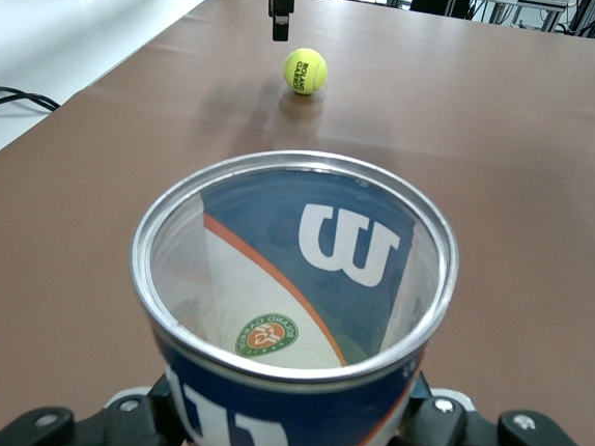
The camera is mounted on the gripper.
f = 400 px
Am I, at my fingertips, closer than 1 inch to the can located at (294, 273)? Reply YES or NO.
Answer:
NO
